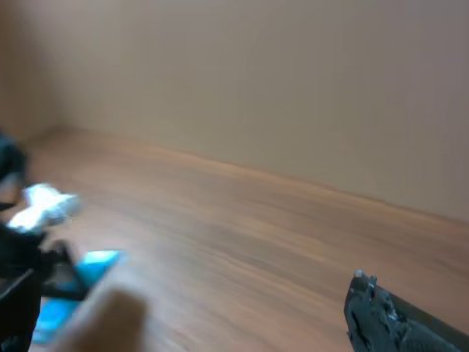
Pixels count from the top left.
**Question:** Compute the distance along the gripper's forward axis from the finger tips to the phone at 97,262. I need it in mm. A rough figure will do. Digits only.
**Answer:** 236

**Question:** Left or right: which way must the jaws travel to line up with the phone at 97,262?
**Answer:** left

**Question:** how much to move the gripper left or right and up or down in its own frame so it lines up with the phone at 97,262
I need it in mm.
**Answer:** 121 to the left, 187 down

